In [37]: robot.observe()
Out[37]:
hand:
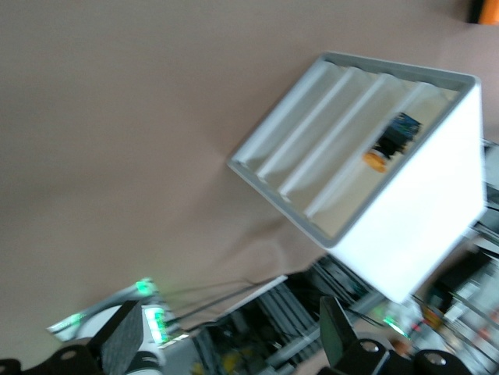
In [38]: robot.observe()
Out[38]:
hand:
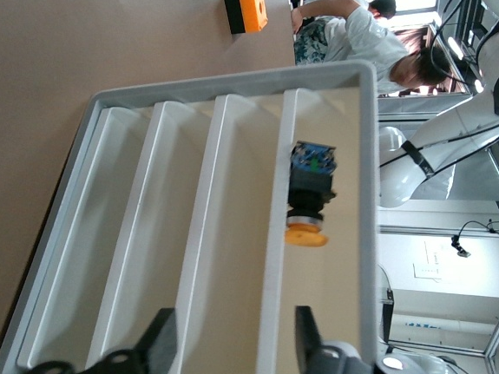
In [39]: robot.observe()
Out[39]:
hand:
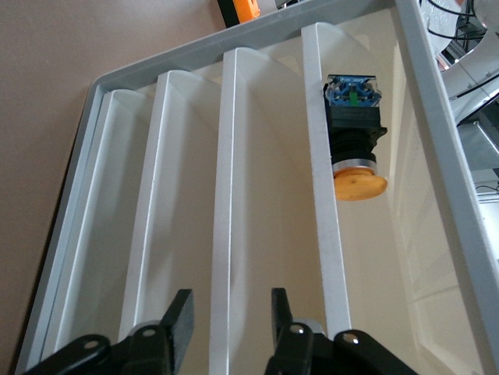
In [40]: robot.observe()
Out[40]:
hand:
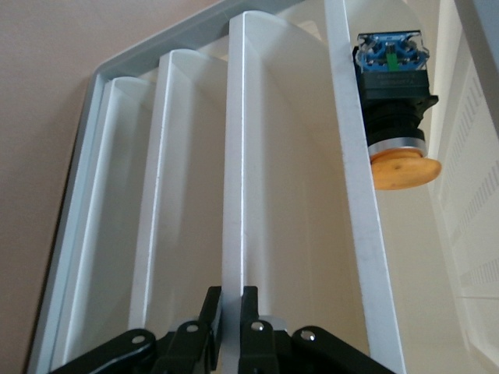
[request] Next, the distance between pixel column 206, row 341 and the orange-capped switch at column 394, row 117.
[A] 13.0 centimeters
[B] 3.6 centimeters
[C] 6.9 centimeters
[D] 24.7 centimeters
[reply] [A] 13.0 centimeters
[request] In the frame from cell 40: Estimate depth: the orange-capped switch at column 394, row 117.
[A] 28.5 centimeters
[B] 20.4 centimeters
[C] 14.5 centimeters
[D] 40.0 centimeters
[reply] [C] 14.5 centimeters
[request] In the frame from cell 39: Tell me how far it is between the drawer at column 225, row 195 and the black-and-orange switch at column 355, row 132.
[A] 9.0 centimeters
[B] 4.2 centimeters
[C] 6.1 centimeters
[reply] [A] 9.0 centimeters
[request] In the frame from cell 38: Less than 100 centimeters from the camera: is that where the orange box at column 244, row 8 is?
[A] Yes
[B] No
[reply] [A] Yes
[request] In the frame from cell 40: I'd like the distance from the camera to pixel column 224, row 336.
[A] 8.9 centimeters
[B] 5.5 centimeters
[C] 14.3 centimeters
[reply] [C] 14.3 centimeters
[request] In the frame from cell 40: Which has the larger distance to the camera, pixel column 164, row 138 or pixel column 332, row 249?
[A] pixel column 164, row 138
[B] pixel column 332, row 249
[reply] [B] pixel column 332, row 249
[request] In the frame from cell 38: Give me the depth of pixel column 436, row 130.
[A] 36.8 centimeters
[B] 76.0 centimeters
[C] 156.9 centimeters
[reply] [B] 76.0 centimeters
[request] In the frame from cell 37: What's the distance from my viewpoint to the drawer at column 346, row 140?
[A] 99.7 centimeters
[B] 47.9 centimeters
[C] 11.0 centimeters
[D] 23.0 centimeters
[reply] [B] 47.9 centimeters
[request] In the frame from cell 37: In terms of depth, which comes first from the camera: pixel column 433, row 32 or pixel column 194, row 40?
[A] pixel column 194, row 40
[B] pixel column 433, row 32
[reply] [A] pixel column 194, row 40
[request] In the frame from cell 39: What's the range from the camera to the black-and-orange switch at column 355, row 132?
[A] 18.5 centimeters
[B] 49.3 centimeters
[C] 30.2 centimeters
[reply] [A] 18.5 centimeters
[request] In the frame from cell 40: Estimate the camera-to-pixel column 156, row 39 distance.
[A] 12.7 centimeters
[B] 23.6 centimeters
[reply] [B] 23.6 centimeters
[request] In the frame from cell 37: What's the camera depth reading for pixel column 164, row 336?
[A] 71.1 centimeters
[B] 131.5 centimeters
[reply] [A] 71.1 centimeters
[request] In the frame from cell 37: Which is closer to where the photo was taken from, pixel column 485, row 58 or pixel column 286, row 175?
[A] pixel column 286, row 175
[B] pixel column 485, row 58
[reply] [A] pixel column 286, row 175
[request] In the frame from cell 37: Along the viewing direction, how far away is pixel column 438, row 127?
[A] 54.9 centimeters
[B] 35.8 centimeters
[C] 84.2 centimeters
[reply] [B] 35.8 centimeters
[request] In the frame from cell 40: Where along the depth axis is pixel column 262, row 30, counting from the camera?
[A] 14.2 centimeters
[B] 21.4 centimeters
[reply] [B] 21.4 centimeters
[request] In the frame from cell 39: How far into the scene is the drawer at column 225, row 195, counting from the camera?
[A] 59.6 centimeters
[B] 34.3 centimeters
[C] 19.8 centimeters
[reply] [C] 19.8 centimeters
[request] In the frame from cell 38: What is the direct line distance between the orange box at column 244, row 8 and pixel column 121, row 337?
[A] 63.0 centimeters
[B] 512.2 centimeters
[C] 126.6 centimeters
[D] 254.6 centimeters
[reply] [A] 63.0 centimeters
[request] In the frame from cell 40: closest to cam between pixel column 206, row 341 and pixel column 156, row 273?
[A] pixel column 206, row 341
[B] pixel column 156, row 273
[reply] [A] pixel column 206, row 341
